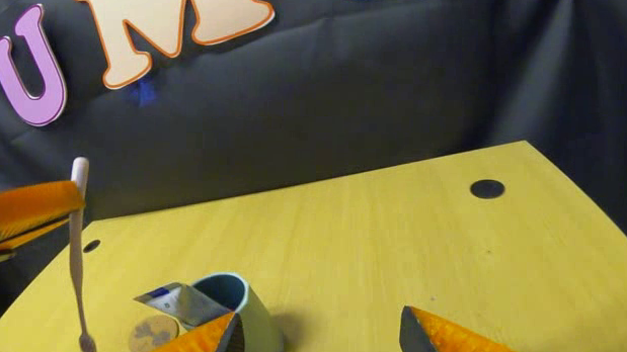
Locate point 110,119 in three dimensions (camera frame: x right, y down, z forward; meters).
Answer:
(-0.445, -0.142, 0.606)

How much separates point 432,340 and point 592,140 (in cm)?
71.0

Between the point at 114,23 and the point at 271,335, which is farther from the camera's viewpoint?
the point at 114,23

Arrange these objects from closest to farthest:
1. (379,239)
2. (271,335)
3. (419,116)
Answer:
(271,335), (379,239), (419,116)

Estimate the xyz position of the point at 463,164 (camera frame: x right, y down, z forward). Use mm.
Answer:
(277, -25, 557)

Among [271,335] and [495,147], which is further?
[495,147]

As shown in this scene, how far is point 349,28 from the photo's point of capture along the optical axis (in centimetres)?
50.8

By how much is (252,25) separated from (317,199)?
14.90 inches

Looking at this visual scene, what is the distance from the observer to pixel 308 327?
1.073 feet

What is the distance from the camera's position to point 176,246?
1.806ft

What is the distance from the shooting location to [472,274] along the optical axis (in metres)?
0.323

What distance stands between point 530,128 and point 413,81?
27.3cm

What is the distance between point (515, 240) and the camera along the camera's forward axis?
348mm

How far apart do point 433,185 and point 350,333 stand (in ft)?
1.046

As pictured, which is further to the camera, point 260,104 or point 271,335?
point 260,104

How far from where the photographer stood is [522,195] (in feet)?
1.379

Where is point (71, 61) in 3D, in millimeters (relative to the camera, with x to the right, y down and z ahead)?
(-538, -292, 530)

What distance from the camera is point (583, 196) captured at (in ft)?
1.190

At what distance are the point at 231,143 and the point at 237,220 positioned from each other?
0.171m

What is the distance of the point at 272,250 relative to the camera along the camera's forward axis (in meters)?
0.480

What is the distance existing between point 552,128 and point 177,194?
834 millimetres

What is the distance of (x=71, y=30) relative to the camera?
494mm

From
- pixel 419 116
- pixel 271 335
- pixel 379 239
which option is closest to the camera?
pixel 271 335
